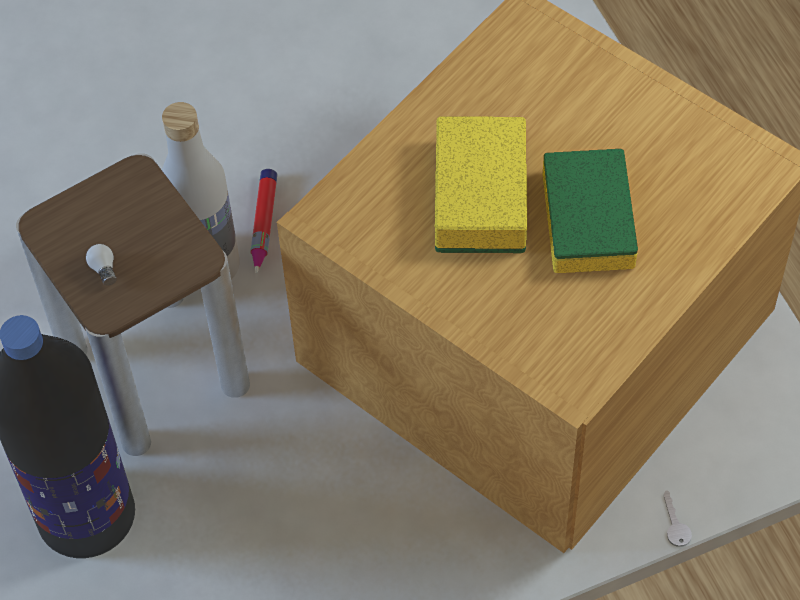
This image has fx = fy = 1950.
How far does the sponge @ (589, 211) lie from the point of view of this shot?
1.59 metres
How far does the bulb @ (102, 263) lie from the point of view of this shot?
1.60 metres
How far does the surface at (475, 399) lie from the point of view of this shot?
1.60 metres
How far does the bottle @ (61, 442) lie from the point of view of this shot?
1.54 metres
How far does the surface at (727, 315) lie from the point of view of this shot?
1.69 metres
